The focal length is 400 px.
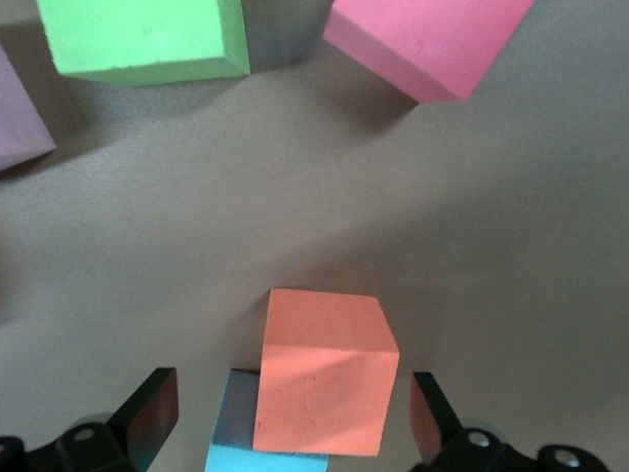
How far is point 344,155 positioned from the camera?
0.208 meters

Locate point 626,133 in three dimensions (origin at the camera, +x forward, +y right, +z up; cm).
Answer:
(20.9, 16.7, 5.5)

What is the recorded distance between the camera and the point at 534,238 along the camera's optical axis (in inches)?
8.84

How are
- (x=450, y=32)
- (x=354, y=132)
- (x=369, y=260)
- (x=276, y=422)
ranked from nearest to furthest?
(x=450, y=32) < (x=276, y=422) < (x=354, y=132) < (x=369, y=260)

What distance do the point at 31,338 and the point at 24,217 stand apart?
73 millimetres

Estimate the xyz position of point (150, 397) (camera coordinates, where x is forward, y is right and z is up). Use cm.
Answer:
(12.7, -5.3, -5.2)

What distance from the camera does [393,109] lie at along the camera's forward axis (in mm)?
202

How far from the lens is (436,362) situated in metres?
0.246

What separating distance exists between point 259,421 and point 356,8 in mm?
175

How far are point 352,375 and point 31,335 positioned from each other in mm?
190

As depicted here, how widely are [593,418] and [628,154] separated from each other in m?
0.176

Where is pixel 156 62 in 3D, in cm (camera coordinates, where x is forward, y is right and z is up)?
(13.9, -5.5, 6.0)

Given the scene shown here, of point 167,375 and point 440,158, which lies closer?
point 167,375

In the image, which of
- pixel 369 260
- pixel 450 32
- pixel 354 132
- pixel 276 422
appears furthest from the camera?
pixel 369 260

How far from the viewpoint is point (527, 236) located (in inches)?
8.82

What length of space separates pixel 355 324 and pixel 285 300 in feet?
0.135

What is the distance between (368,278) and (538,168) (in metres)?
0.110

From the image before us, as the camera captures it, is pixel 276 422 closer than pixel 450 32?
No

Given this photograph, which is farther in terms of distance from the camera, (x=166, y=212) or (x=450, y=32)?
(x=166, y=212)

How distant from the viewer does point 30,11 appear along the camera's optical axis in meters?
0.185

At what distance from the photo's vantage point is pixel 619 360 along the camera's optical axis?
0.250m

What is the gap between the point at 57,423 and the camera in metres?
0.249

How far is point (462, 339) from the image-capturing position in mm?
242
